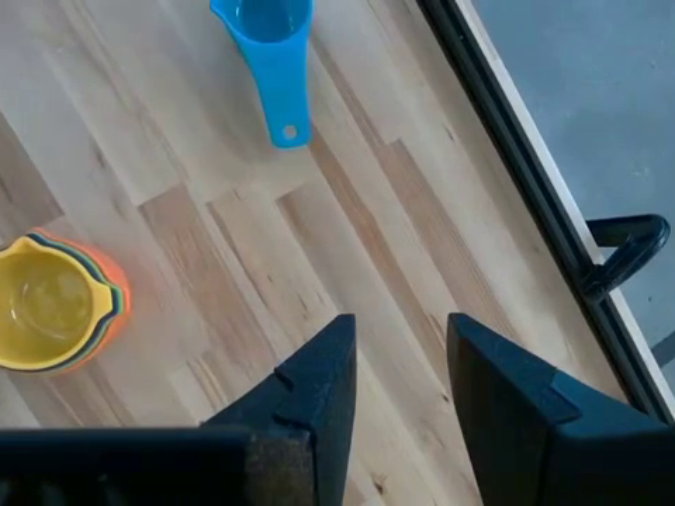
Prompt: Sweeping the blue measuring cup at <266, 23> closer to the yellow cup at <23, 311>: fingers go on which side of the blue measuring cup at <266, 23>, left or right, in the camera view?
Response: right

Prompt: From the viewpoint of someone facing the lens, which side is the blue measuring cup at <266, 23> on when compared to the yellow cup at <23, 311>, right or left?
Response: left

